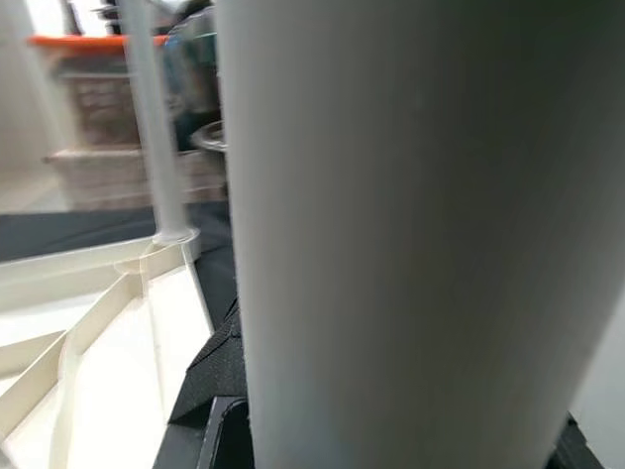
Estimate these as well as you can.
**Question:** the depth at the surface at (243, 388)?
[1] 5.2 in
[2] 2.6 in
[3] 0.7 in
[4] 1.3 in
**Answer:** 2

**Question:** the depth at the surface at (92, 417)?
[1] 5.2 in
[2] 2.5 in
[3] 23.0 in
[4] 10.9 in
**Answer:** 4

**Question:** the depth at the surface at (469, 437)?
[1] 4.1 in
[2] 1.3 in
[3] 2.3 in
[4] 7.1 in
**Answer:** 3

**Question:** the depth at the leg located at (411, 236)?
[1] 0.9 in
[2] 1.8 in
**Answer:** 2

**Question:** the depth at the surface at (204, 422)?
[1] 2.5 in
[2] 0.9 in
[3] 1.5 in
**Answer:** 1

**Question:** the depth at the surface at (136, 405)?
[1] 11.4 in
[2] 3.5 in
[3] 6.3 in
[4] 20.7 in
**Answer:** 1

